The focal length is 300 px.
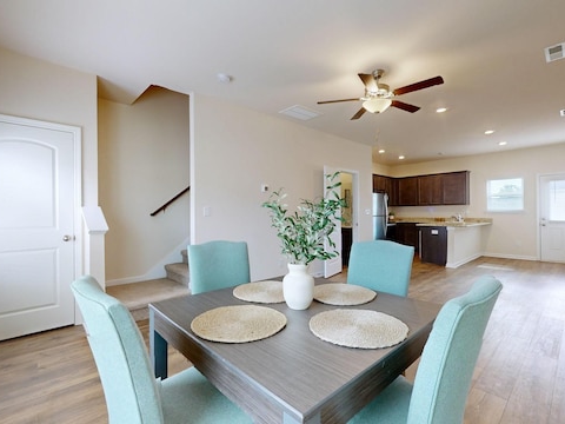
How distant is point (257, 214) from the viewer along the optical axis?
4141mm

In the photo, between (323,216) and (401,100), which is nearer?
(323,216)

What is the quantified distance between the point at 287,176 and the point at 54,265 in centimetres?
303

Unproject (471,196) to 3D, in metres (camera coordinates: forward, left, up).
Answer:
(7.37, -4.73, 0.40)

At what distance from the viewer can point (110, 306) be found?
0.77 m

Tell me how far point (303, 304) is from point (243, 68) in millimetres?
2459

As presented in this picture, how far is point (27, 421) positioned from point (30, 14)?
2.66m

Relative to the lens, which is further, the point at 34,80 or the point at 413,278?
the point at 413,278

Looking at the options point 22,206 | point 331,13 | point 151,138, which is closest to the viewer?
point 331,13

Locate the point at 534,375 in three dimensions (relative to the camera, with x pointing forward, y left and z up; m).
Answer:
(2.07, -1.78, -1.15)

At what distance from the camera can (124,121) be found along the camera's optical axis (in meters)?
4.07

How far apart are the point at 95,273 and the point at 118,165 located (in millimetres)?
1764

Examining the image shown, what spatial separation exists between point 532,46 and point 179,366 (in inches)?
152

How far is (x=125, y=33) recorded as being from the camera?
93.0 inches

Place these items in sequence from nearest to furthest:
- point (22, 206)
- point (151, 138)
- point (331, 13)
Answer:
point (331, 13) → point (22, 206) → point (151, 138)

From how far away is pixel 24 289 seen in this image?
2.72m

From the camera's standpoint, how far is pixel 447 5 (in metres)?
2.00

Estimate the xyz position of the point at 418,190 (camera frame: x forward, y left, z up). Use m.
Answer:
(8.12, -3.74, 0.60)

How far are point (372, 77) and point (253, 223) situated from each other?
2.34 metres

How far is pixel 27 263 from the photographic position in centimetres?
273

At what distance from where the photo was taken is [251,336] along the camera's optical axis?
1103 mm

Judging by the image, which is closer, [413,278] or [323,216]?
[323,216]

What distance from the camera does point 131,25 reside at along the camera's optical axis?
2261mm
